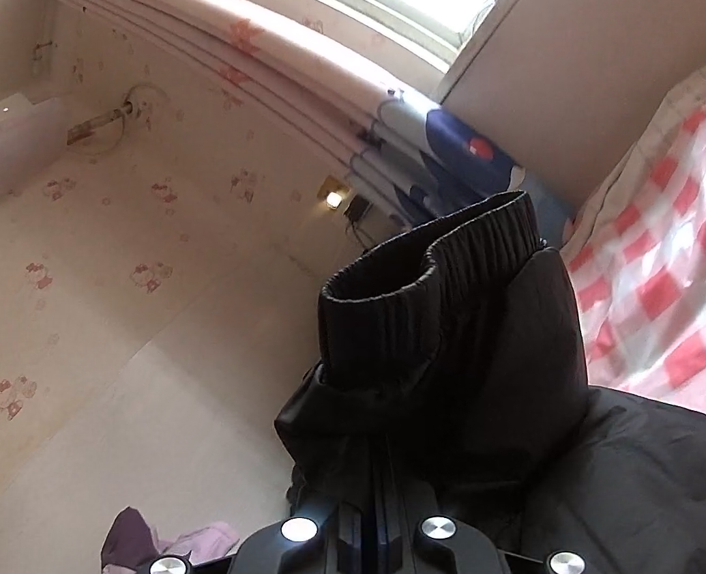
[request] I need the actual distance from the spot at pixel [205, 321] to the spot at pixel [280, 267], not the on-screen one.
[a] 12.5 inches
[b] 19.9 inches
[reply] [a] 12.5 inches
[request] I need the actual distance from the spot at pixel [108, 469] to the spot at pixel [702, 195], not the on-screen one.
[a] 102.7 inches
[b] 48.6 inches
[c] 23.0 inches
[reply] [b] 48.6 inches
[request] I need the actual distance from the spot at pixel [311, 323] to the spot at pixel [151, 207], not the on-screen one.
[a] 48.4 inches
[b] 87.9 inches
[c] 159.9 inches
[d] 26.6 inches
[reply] [d] 26.6 inches
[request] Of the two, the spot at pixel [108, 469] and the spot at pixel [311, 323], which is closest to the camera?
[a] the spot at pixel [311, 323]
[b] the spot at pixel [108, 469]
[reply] [b] the spot at pixel [108, 469]
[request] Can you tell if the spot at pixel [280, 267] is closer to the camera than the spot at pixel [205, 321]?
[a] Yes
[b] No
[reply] [b] No
